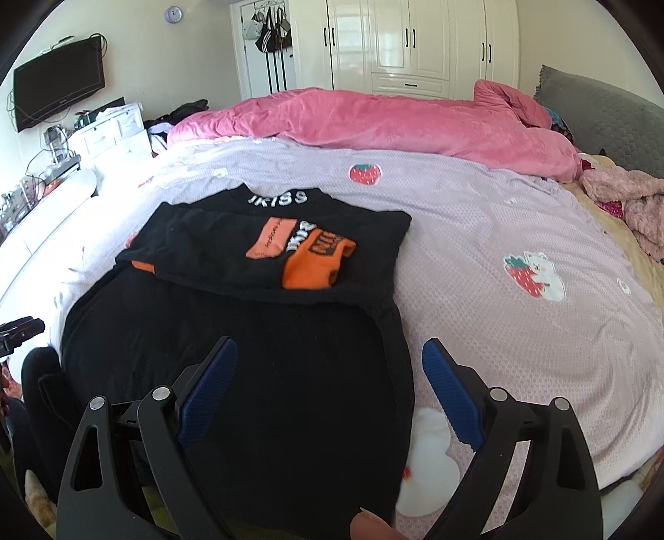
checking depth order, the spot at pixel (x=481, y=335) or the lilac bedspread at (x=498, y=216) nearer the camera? spot at pixel (x=481, y=335)
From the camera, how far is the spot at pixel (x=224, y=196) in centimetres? 38.2
